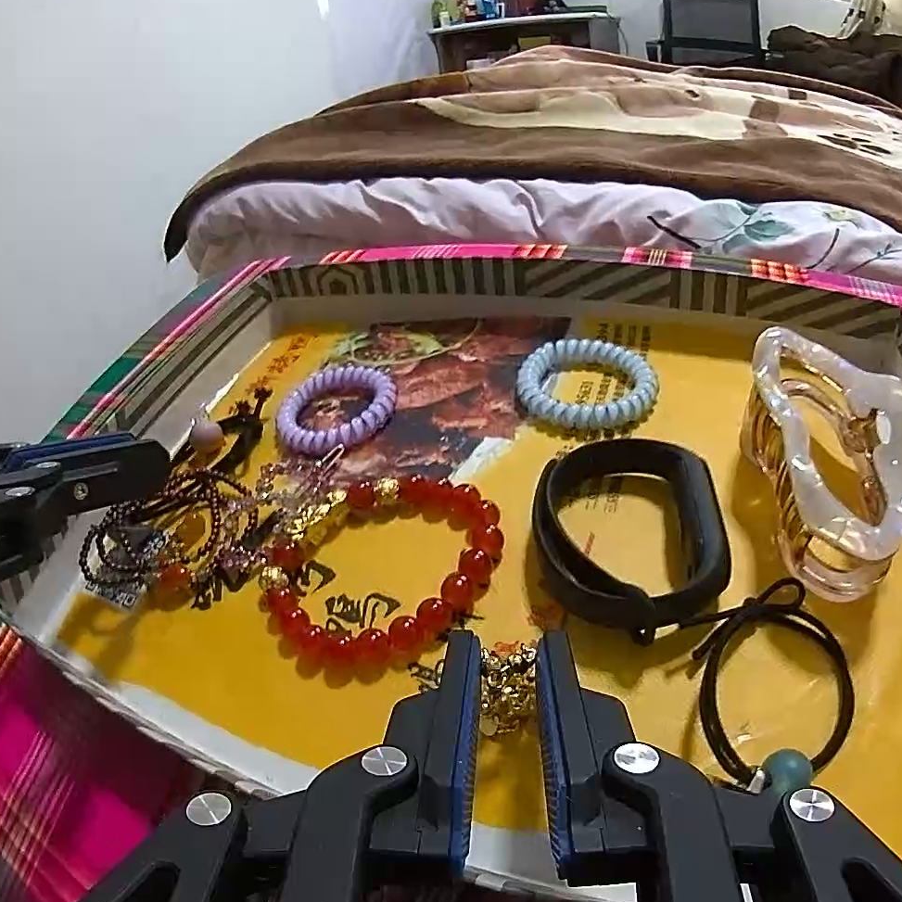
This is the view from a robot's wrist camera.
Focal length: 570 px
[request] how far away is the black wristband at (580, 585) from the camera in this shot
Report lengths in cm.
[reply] 14.5 cm
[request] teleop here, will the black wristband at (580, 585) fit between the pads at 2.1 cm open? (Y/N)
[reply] N
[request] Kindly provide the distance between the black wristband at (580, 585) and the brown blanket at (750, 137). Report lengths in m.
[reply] 0.859 m
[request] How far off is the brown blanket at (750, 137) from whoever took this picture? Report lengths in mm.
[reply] 671 mm
